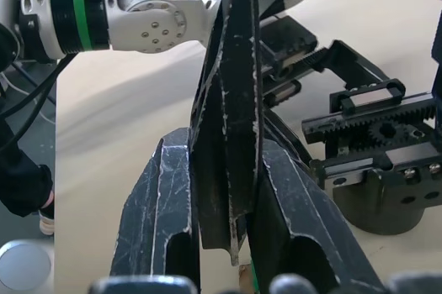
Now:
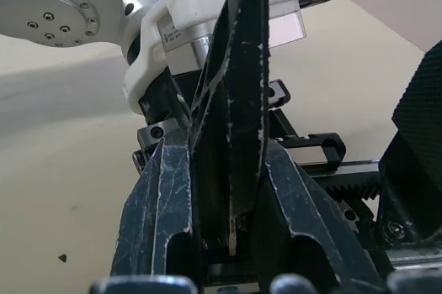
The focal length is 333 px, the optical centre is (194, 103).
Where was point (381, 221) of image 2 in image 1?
[438, 125]
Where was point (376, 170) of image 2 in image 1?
[431, 97]
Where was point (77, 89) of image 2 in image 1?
[174, 94]
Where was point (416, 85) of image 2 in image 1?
[440, 27]
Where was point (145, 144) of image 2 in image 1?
hidden
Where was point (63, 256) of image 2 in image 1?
hidden
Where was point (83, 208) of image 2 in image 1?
hidden
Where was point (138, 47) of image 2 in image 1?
hidden
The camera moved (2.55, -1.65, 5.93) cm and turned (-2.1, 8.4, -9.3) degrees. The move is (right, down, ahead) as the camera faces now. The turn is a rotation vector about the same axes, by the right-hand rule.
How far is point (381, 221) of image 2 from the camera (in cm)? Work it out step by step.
Match in image 1: (438, 125)
Lens distortion: small
With the camera's turn undone = (438, 125) rotated by (2.1, -8.4, 9.3) degrees = (364, 143)
Shift in y = 143 − 221 = -78 px
Pixels from centre = 143 − 103 = 40 px
Depth = (focal length × move down − pixels from centre × move ahead) ÷ shift = (333 × (-1.65) − 40 × 5.93) ÷ (-78) = (-549.45 − 237.2) ÷ (-78) = -786.65 ÷ (-78) = 10.1 cm
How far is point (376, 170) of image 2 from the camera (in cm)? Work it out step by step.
Match in image 1: (431, 97)
Lens distortion: small
With the camera's turn undone = (431, 97) rotated by (2.1, -8.4, 9.3) degrees = (363, 117)
Shift in y = 117 − 170 = -53 px
Pixels from centre = 117 − 103 = 14 px
Depth = (focal length × move down − pixels from centre × move ahead) ÷ shift = (333 × (-1.65) − 14 × 5.93) ÷ (-53) = (-549.45 − 83.02) ÷ (-53) = -632.47 ÷ (-53) = 11.9 cm
